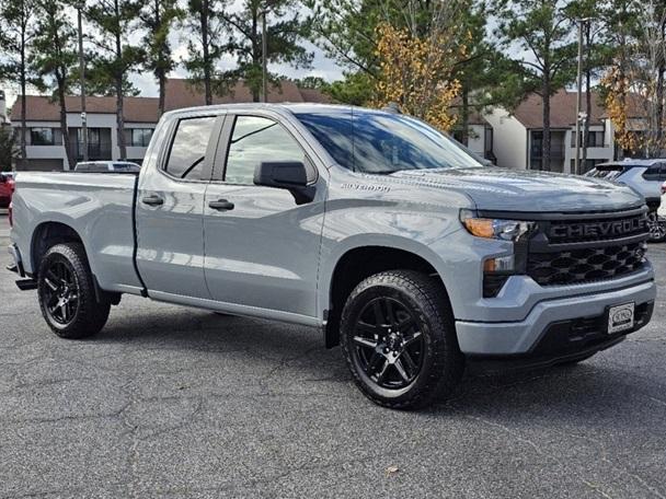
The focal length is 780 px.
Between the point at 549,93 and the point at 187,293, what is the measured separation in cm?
4056

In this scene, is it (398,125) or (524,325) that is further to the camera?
(398,125)

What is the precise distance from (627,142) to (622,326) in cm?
3278

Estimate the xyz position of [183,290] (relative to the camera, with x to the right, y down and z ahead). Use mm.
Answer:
(-1098, 302, 5720)

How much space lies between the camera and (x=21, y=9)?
45210 mm

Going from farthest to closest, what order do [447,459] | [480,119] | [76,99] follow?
[76,99], [480,119], [447,459]

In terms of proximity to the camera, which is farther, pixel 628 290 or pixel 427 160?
pixel 427 160

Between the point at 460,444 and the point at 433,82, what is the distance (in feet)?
70.5

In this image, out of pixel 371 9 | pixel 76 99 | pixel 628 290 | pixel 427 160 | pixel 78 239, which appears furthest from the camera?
pixel 76 99

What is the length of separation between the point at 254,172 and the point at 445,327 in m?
1.60

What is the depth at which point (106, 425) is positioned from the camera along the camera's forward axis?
434 cm

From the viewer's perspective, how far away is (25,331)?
22.7 feet

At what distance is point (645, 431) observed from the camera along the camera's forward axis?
4.22 metres

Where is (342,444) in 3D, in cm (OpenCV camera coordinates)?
(5, 101, 402)

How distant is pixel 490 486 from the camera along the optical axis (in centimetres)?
349

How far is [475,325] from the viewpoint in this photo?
4.13 metres

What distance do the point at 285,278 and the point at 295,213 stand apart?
1.39ft

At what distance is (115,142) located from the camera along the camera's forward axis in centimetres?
6421

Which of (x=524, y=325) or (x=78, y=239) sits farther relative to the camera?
(x=78, y=239)

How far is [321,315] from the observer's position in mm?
4892

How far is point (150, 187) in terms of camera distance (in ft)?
19.4

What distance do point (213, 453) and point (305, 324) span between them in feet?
4.32

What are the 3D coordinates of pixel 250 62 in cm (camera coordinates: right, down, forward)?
(-465, -1050, 4387)
